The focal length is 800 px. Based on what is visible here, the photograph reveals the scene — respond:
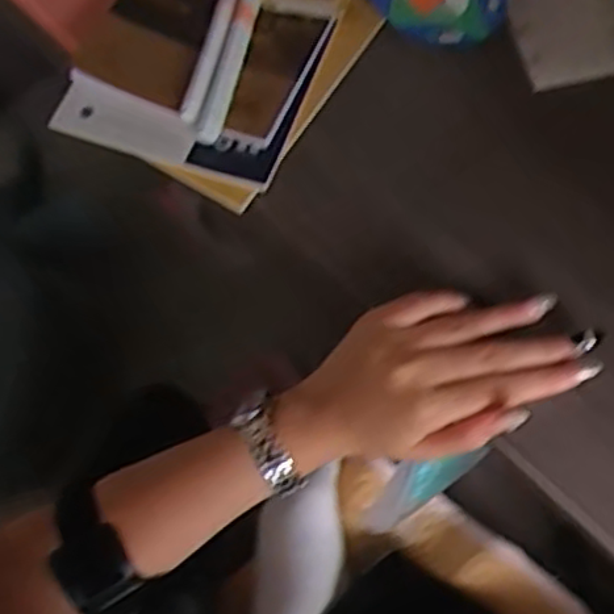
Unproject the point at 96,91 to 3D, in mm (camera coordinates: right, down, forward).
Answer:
(-127, -131, 482)

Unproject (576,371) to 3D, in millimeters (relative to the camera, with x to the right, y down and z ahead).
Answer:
(140, 33, 412)

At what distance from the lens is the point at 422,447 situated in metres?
0.42

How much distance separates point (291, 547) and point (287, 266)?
49.2cm

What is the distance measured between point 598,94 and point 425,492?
1.003ft

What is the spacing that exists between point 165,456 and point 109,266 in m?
0.66

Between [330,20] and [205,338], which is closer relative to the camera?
[330,20]

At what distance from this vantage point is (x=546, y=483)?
406 mm

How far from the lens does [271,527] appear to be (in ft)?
2.07

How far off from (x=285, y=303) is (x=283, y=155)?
61.1cm

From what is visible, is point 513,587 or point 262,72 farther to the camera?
point 513,587

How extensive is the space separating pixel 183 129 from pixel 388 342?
178mm

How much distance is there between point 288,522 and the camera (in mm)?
626

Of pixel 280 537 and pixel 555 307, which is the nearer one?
pixel 555 307

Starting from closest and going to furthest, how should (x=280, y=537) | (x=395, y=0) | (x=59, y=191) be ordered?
(x=395, y=0)
(x=280, y=537)
(x=59, y=191)

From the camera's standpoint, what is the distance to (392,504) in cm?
57.2

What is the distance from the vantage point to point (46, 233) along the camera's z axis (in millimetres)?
1069

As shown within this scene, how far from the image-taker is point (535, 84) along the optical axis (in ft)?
1.59

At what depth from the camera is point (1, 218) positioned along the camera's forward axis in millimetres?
1085

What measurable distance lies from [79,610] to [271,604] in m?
0.20

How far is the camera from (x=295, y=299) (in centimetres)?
106.7

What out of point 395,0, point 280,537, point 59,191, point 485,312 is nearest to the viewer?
point 485,312

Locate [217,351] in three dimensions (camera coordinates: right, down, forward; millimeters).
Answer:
(-120, 60, 1084)
